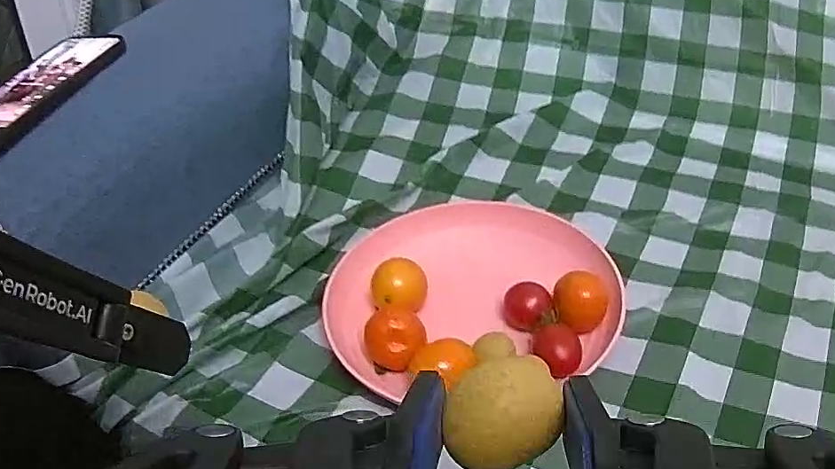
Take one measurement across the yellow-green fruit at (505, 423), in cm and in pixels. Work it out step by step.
Actual size ≈ 2.3 cm
Edges: (478, 365), (523, 462)
Size in the image = sqrt((523 - 478)^2 + (462 - 365)^2) = 107 px
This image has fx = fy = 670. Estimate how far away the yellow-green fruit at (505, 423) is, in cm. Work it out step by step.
Distance from the camera = focal length * actual size / size in the image = 670 * 2.3 / 107 = 14.4 cm
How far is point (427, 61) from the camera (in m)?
0.67
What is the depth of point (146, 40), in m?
0.47
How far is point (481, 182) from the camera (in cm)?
57.4
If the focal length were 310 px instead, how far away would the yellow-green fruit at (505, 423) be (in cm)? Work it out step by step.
Distance from the camera = focal length * actual size / size in the image = 310 * 2.3 / 107 = 6.7 cm
